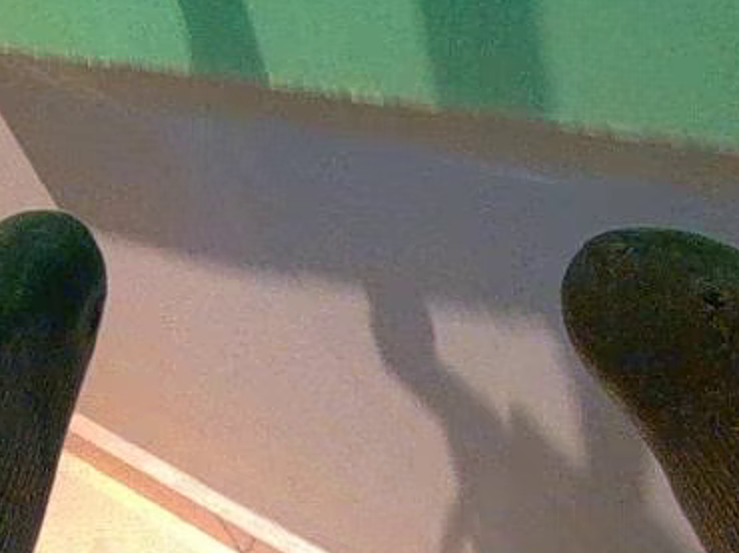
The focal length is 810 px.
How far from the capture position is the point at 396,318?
1.080ft

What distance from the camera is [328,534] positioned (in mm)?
657

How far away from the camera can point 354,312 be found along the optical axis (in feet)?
1.13

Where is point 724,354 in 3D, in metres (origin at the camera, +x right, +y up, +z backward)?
(0.033, -0.007, -0.081)

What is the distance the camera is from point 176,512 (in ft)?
2.76

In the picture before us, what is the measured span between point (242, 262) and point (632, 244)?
0.28 meters

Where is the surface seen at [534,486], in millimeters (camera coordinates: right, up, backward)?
(72, -92, -376)

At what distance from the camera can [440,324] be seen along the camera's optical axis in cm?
31.6

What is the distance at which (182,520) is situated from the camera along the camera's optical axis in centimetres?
84.8

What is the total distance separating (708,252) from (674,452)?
0.072ft

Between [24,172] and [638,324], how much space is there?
1.324 ft

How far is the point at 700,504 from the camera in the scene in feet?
0.29

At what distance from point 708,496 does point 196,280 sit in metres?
0.34

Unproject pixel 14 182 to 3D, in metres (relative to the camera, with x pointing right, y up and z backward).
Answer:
(-0.206, 0.054, -0.447)

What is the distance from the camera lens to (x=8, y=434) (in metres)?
0.07

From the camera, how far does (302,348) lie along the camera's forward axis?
1.313 feet

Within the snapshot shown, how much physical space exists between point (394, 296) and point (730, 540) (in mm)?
235

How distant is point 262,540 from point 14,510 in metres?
0.71
